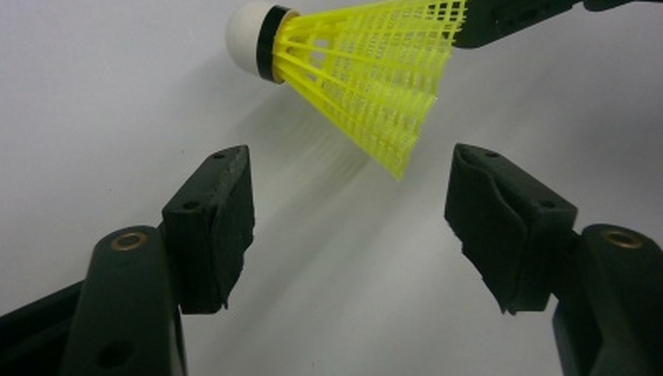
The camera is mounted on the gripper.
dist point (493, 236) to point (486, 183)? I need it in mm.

13

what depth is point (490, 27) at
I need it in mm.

120

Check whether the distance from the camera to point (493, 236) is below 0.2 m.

yes

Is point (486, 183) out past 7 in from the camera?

no

